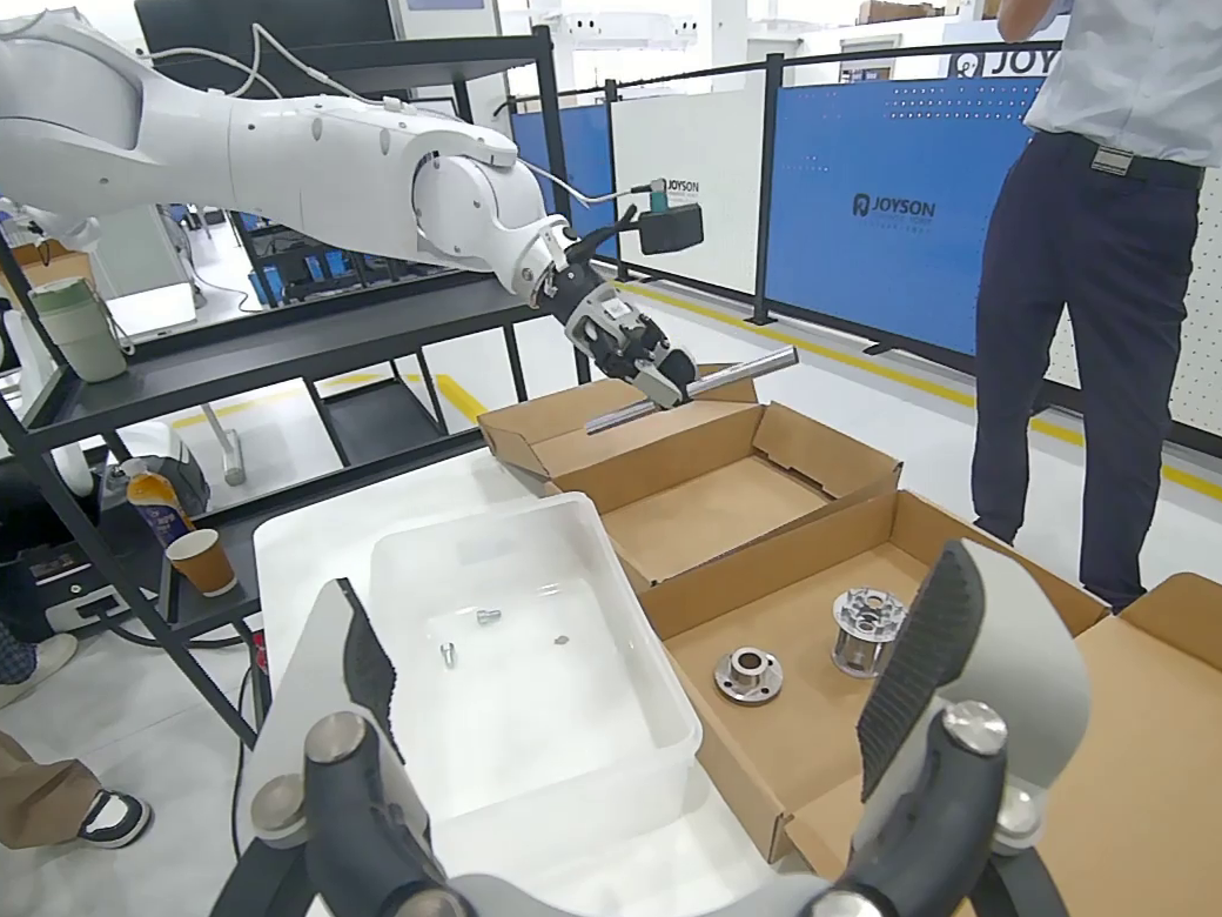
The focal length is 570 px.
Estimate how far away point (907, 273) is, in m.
2.210
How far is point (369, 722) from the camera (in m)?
0.080
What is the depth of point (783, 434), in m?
0.717
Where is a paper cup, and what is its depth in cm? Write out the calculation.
Pixel: (196, 554)
Edge pixels: (186, 533), (217, 596)
Size in pixels = √((217 − 186)² + (596 − 533)²) = 70 px
True size ≈ 11.2 cm
Depth = focal length × true size / size in pixels = 570 × 11.2 / 70 = 91.2 cm
